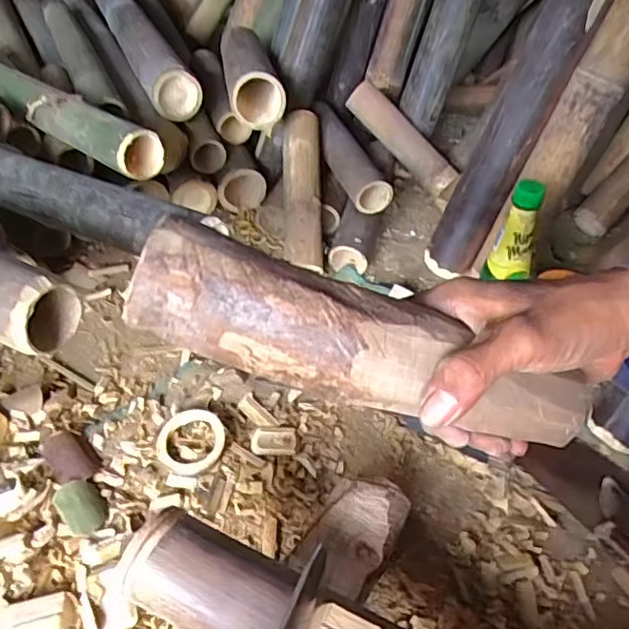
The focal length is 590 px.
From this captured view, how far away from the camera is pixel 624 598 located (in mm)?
535

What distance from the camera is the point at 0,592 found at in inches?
20.24

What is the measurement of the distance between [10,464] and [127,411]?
0.127 metres

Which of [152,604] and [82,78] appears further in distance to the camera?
[82,78]

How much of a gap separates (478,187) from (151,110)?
47.4 centimetres

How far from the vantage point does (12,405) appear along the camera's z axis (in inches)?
25.73

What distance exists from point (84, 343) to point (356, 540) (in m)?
0.429

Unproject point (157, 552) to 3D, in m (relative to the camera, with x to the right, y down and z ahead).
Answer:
(-0.115, 0.174, 0.429)

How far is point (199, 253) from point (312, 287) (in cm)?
6.0

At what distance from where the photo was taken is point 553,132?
0.694m

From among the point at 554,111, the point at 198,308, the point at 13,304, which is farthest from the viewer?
the point at 554,111

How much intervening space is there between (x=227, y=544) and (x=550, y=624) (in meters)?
0.300

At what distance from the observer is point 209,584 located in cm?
42.1

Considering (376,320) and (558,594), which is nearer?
(376,320)

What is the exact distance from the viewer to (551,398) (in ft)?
1.031

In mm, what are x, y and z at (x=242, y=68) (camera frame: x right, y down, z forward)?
(-102, -351, 833)

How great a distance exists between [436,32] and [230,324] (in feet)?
2.524

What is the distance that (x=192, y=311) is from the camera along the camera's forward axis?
11.78 inches

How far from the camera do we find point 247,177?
35.50 inches

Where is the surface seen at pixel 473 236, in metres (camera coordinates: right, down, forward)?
(0.210, -0.103, 0.773)

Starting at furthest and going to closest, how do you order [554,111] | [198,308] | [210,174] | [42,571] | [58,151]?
[210,174] > [58,151] > [554,111] > [42,571] > [198,308]

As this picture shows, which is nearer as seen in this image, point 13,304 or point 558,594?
point 13,304

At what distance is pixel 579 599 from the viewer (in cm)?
53.5
